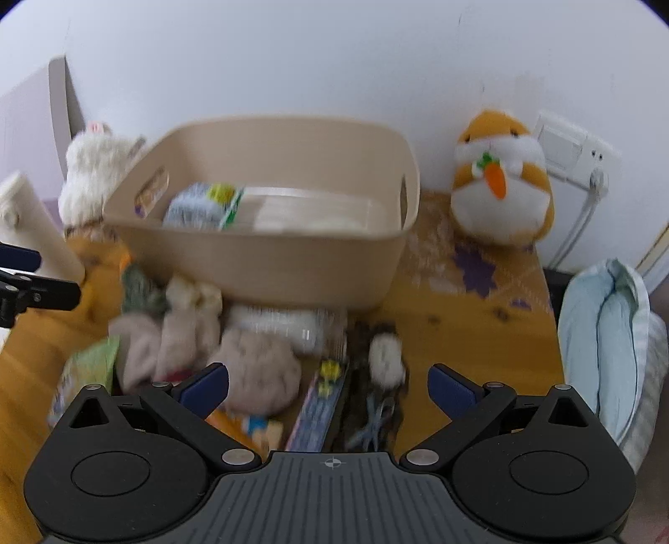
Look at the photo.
depth from camera for point (271,287)
Answer in a sentence.
=> From the lens, point (271,287) is about 10.7 inches away.
farther from camera: point (211,46) than point (379,330)? True or false?
=> True
How far apart, point to point, are point (530,193) and point (271,287)? Answer in a sentence.
=> In the real scene, point (530,193) and point (271,287) are separated by 11.8 inches, point to point.
Looking at this photo, what's the depth of point (211,306)? Answer in a sentence.
=> Judging by eye, point (211,306) is 10.7 inches from the camera.
Which is farther out, point (530,193) or point (180,116)? Answer in a sentence.
=> Given point (530,193) and point (180,116), the farther one from the lens is point (180,116).
Please report the distance between the lens and point (404,158). Answer in a sentence.
=> From the viewpoint of this photo, point (404,158) is 12.2 inches away.
